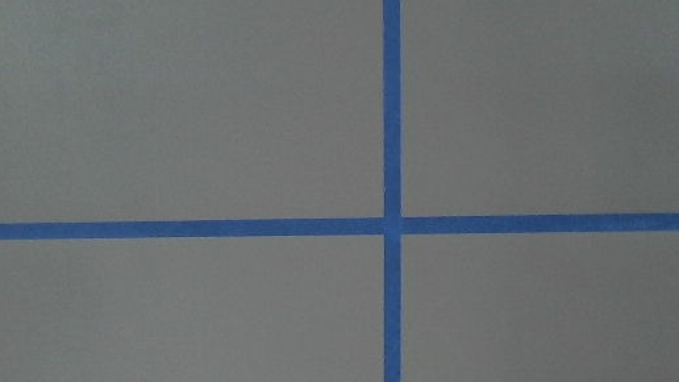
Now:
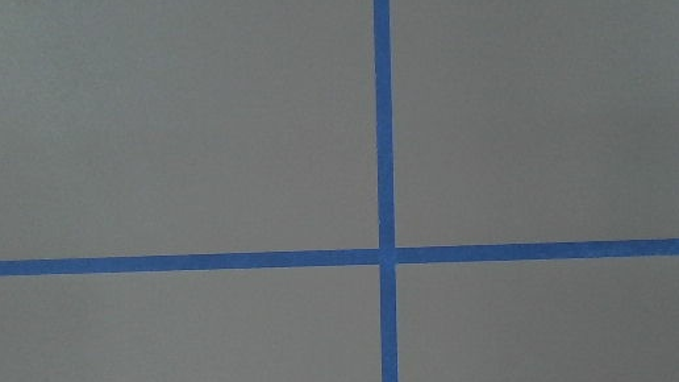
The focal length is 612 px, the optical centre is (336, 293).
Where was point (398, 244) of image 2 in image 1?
[404, 213]
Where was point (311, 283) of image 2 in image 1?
[310, 254]
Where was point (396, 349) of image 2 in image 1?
[400, 325]
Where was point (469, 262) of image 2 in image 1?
[479, 234]
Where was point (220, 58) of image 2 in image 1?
[216, 7]
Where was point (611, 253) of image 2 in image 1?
[632, 227]
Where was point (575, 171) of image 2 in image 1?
[597, 138]
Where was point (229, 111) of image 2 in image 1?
[225, 65]
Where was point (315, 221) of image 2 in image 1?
[315, 187]
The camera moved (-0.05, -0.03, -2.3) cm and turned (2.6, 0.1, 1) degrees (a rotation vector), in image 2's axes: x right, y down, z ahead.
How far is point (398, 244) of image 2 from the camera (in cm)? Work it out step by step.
Match in image 1: (404, 213)
Lens distortion: small
Without the rotation = (404, 213) rotated by (-2.6, -0.1, -1) degrees = (401, 240)
Parallax in y = 240 − 244 = -4 px, too small to triangulate
Depth ≈ 37.3 cm
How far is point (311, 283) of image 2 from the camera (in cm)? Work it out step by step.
Match in image 1: (310, 254)
Lens distortion: small
Without the rotation = (310, 254) rotated by (-2.6, -0.1, -1) degrees = (309, 282)
Parallax in x = 309 − 311 = -2 px, too small to triangulate
Depth ≈ 37.8 cm
